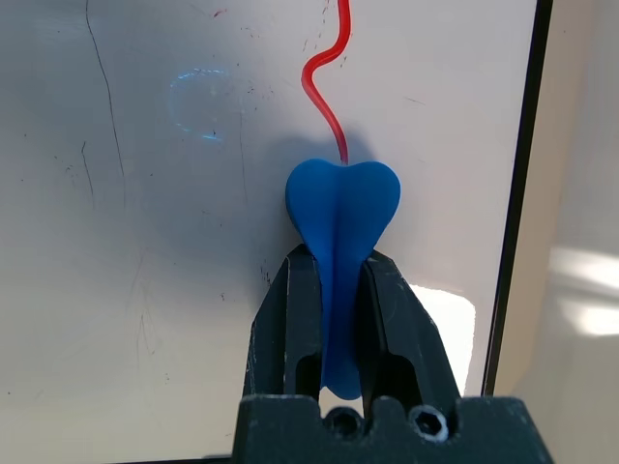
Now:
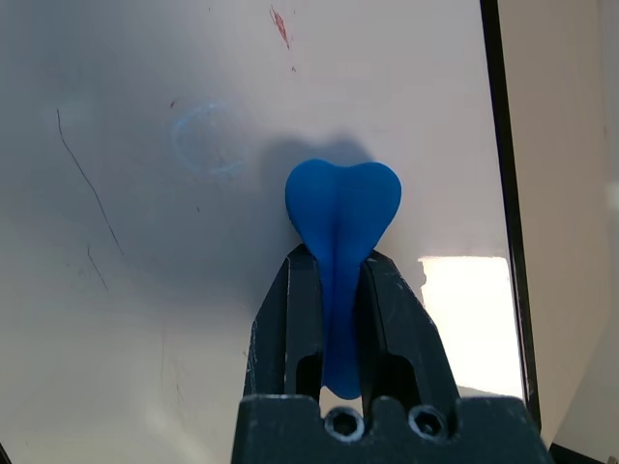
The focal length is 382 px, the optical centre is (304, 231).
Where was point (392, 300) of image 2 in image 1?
on the gripper
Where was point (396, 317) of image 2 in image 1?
on the gripper
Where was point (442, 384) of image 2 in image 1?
on the gripper
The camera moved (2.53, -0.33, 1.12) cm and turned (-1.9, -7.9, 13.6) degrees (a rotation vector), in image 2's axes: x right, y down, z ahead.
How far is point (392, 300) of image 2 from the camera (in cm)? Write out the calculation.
Match in image 1: it moves with the camera, so can't triangulate
Estimated depth ≈ 9.2 cm
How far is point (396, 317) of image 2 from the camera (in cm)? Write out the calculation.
Match in image 1: it moves with the camera, so can't triangulate
Estimated depth ≈ 8.7 cm
